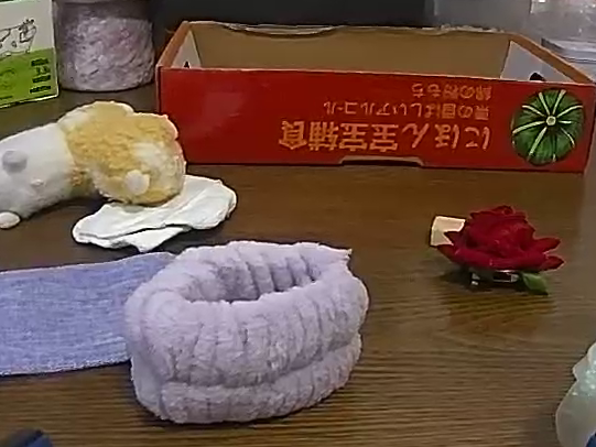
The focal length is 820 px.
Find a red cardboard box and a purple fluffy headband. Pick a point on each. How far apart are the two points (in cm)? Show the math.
Red cardboard box: at (379, 129), depth: about 58.5 cm
Purple fluffy headband: at (246, 327), depth: about 28.5 cm
Gap across the image: about 12.7 cm
Depth gap = 58.5 - 28.5 = 30.0 cm
Straight-line distance = sqrt(gap across the image^2 + depth gap^2) = sqrt(12.7^2 + 30.0^2) = 32.6 cm
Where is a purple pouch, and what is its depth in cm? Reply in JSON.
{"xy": [14, 322], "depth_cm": 36.1}
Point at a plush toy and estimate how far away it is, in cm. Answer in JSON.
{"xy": [69, 162], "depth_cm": 48.7}
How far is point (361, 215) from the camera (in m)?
0.511
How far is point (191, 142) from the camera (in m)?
0.580
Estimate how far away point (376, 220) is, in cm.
50.2
